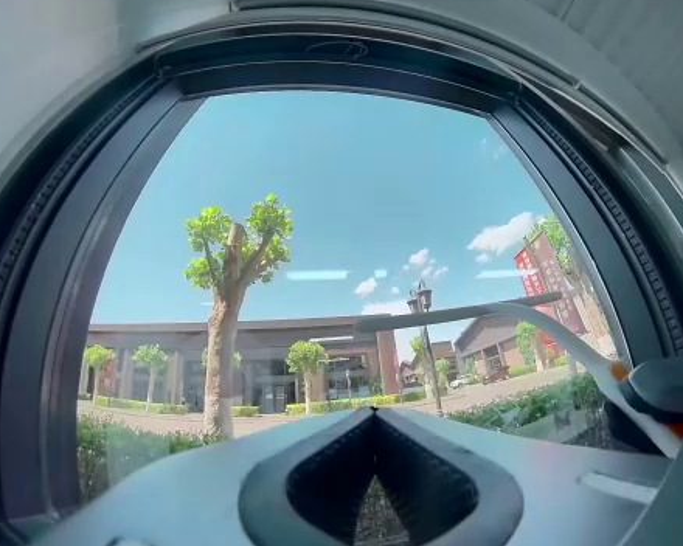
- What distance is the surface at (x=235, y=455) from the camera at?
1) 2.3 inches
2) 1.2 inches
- 1
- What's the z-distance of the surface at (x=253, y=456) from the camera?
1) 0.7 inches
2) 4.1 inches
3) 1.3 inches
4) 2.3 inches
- 4
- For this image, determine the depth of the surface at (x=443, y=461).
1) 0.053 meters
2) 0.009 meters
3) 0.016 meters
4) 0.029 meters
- 1
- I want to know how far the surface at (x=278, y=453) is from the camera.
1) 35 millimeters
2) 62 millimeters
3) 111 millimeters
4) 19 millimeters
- 2
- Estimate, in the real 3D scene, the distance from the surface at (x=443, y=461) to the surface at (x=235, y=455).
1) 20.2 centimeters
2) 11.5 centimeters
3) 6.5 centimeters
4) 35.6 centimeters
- 3
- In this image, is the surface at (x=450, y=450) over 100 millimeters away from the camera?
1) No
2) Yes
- 1
